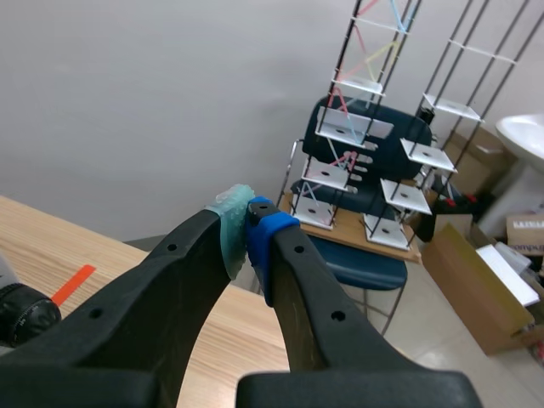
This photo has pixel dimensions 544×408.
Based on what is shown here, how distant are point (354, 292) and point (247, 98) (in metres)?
1.004

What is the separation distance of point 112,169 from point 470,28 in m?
1.462

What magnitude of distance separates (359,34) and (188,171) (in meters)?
0.814

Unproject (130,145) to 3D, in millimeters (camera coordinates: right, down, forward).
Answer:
(-515, -198, 1158)

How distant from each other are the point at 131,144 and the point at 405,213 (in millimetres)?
1023

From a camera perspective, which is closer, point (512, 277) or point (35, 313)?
point (35, 313)

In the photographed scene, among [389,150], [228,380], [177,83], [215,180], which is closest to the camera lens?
[228,380]

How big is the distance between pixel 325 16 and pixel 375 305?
4.027 feet

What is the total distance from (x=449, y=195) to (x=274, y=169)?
95.0 centimetres

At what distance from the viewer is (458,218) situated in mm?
1788

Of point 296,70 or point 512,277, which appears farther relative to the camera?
point 512,277

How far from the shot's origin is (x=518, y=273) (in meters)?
1.621

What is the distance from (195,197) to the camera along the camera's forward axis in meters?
1.440

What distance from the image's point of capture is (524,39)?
137.7 cm

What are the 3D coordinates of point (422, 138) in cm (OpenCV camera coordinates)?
(50.8, -22.3, 116.4)

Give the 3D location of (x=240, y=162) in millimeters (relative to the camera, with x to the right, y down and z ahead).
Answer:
(-155, -167, 1413)

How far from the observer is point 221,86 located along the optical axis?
1157mm

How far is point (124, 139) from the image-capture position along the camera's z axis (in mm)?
1134

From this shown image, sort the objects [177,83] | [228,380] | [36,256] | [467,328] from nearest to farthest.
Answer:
[228,380] → [36,256] → [177,83] → [467,328]

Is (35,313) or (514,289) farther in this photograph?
(514,289)

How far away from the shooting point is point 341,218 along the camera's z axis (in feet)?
3.986

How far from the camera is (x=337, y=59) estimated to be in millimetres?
1276

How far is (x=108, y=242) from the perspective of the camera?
0.572 m
